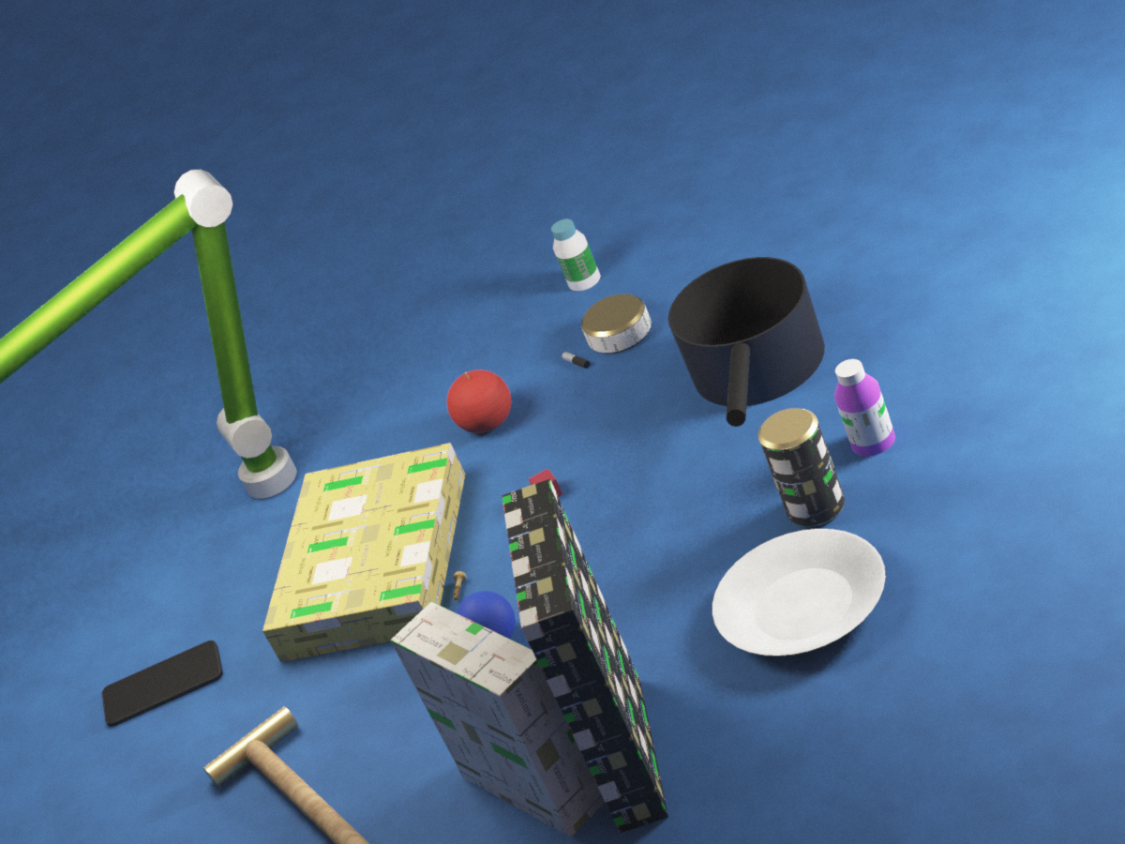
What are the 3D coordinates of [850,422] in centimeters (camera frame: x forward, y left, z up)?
(258.7, -32.0, -0.1)

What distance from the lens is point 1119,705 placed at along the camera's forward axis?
2205 millimetres

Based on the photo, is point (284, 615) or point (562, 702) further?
point (284, 615)

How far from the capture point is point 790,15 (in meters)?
3.454

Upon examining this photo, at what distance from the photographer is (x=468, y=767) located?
2.397m

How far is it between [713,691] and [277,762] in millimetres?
483

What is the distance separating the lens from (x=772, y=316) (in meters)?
2.867

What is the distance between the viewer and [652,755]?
2337 millimetres

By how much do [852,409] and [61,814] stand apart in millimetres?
991

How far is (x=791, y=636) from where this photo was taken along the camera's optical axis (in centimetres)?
242.3

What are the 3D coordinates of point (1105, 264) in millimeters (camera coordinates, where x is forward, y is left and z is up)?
(2735, -638, 184)

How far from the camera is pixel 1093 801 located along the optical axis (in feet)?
6.979

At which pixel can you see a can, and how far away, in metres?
[802,467], 2.495 metres

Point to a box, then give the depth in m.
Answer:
(498, 716), 2.235 m

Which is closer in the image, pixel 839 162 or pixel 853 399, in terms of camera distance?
pixel 853 399

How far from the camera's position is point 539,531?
2.229 meters

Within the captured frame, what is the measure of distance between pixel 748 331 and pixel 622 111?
652 mm

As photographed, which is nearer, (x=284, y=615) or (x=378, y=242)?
(x=284, y=615)

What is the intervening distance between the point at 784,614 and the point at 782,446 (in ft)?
0.586
